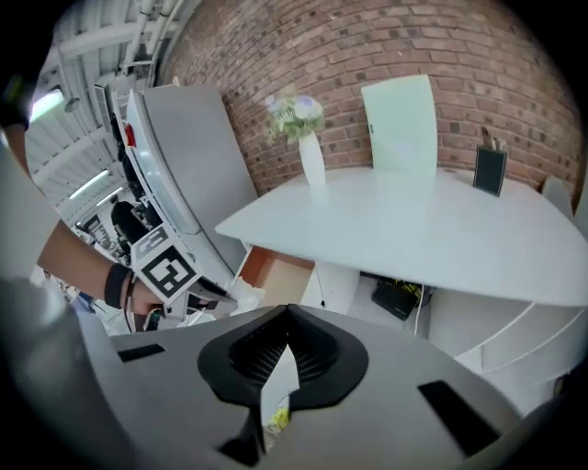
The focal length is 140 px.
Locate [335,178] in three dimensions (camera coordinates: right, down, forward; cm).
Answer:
(17.7, -23.6, 52.7)

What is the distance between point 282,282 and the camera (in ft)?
1.66

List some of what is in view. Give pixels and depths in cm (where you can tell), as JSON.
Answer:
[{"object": "dark holder", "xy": [489, 170]}, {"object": "white board", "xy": [400, 124], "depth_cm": 32.0}]

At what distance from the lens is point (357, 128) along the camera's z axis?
501 millimetres

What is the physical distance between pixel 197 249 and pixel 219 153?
2.056 ft

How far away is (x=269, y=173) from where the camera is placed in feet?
3.05

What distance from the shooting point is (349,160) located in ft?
2.02

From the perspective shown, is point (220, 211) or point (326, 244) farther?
point (220, 211)

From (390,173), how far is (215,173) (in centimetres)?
87.7

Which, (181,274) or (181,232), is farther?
(181,232)

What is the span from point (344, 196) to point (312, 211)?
0.10 metres

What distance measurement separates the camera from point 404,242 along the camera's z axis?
0.571 feet

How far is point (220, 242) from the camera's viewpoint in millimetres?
793

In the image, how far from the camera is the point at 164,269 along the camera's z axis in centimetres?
13.0

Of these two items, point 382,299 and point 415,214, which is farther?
point 382,299

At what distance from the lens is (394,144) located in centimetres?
37.9

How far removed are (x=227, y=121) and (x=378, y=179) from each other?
951mm

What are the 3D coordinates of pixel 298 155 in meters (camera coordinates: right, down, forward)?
(0.033, -0.472, 0.741)
